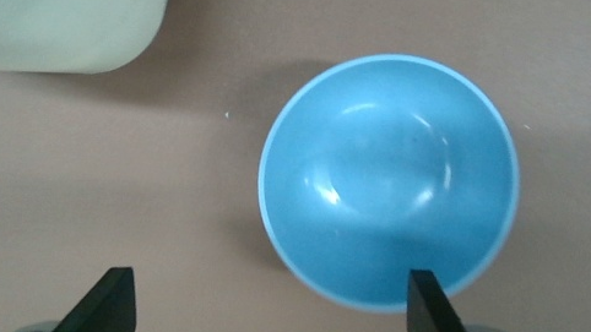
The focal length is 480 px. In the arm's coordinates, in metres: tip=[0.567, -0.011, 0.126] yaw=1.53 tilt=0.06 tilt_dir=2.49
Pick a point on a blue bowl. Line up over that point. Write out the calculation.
Blue bowl: at (388, 169)
Where the gripper would land: (276, 231)
Error right in the picture: about 0.067 m
Error up in the picture: about 0.026 m
Picture right, in the arm's axes = (cos(yaw), sin(yaw)) = (cos(1.53), sin(1.53)) = (0.041, 0.999)
Picture up, in the arm's axes = (-sin(yaw), cos(yaw)) = (-0.999, 0.041)
Move = error right * picture right + error up * picture up = 0.067 * (0.041, 0.999) + 0.026 * (-0.999, 0.041) = (-0.023, 0.068) m
Goal = tip + move = (0.567, -0.011) + (-0.023, 0.068) = (0.544, 0.057) m
Distance to move = sqrt((-0.023)^2 + 0.068^2) = 0.072 m
Lined up already (within 0.02 m)? 0.072 >= 0.02, so no
